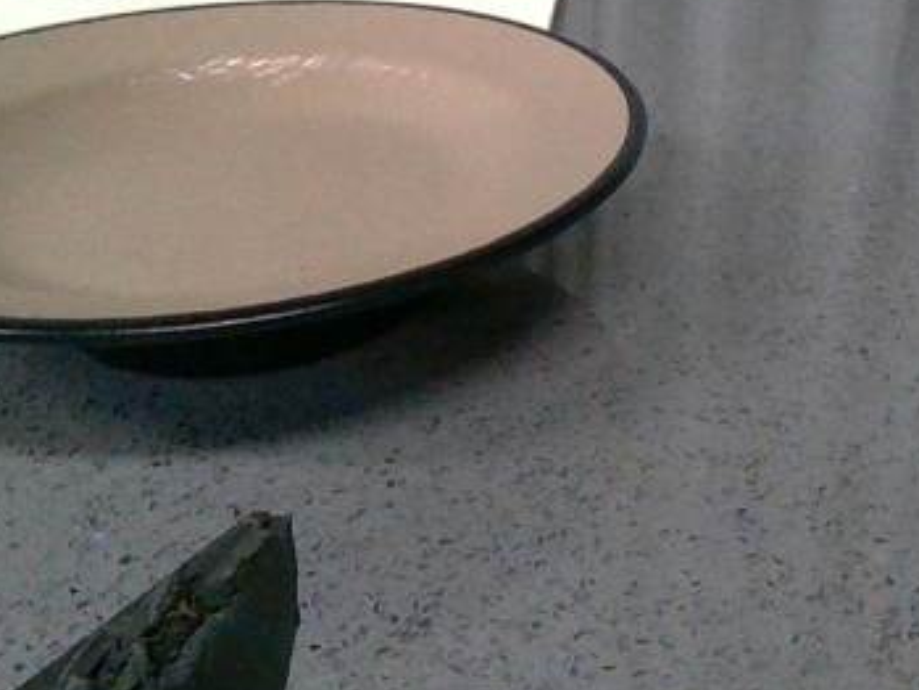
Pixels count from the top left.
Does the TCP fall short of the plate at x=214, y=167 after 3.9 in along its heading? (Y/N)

Y.

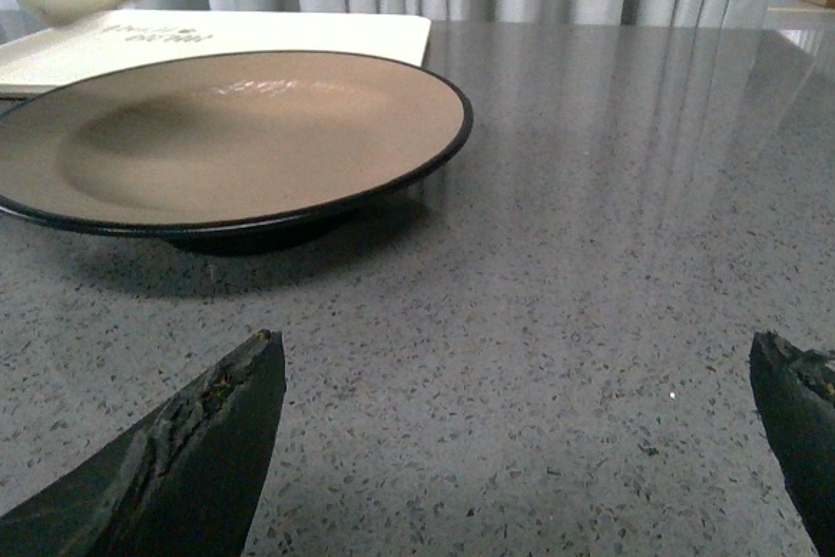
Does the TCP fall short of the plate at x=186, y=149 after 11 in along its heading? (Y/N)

N.

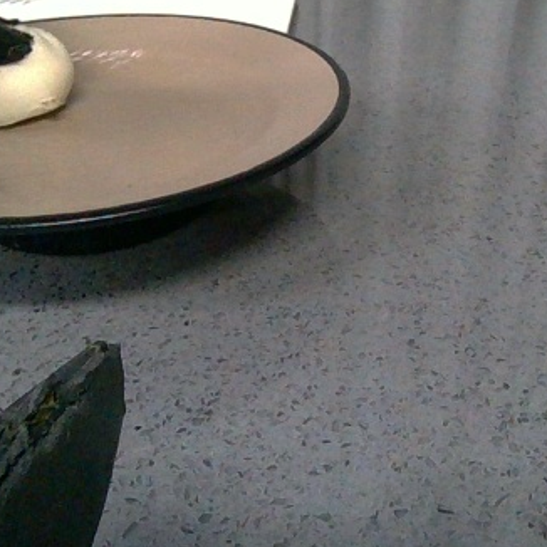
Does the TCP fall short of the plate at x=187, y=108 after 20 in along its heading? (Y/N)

N.

